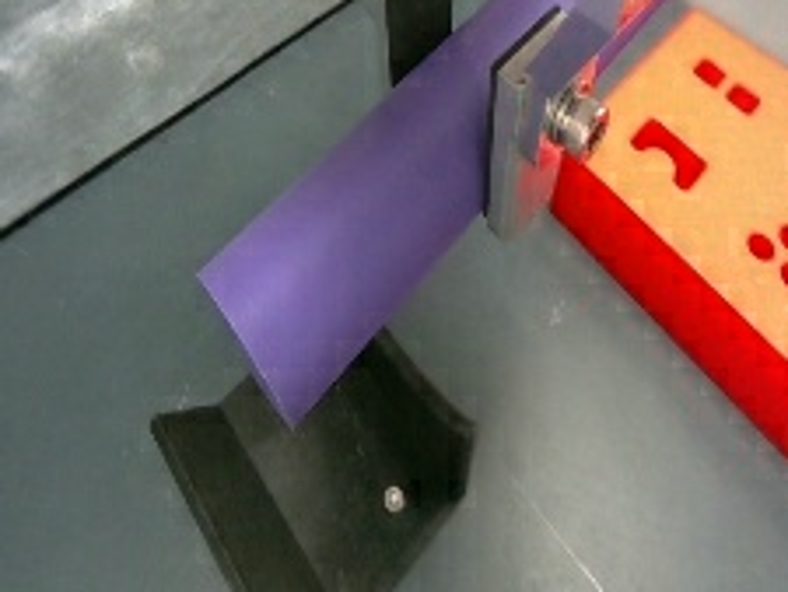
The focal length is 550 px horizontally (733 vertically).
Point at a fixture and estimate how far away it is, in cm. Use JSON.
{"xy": [309, 495], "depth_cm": 28.2}
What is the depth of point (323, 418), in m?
0.30
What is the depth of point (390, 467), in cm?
28.9
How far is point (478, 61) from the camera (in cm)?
13.8
